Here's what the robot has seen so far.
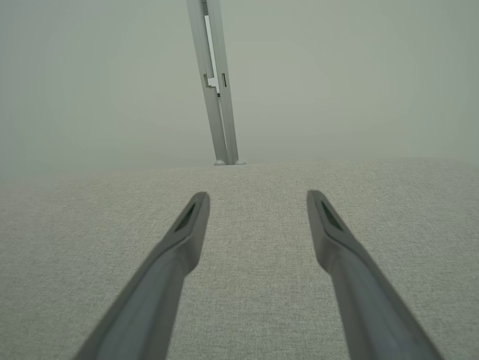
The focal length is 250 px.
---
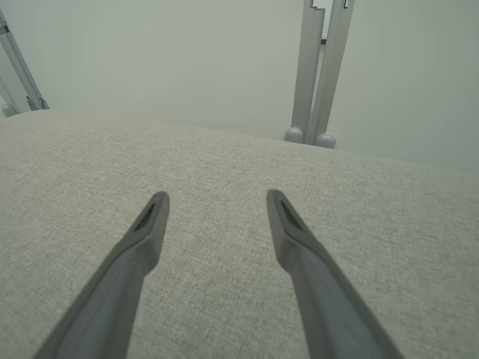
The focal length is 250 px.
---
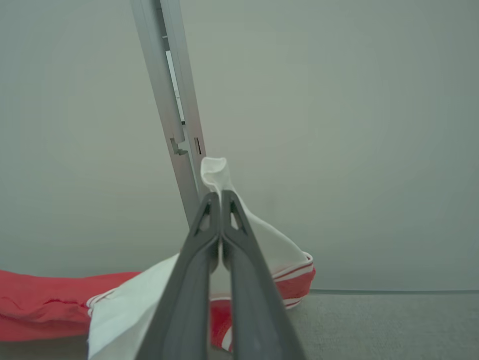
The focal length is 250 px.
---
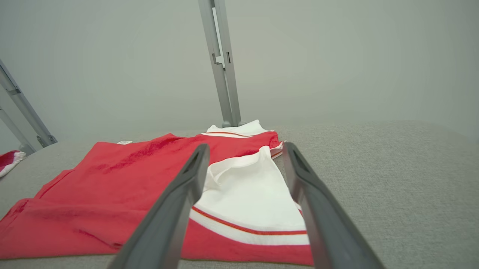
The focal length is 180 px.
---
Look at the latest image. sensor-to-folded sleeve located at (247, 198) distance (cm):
21.8
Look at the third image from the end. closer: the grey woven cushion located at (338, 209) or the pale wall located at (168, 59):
grey woven cushion
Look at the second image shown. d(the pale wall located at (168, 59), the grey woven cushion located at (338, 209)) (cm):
56.5
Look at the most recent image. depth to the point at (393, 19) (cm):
49.7
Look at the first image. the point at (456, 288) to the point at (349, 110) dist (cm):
54.8
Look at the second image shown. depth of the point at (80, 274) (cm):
14.1
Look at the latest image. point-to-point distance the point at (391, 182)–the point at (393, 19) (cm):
51.6
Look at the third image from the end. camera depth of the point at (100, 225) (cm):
17.2
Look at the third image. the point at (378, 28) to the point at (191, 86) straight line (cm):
30.3
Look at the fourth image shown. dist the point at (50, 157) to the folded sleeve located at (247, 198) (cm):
52.3
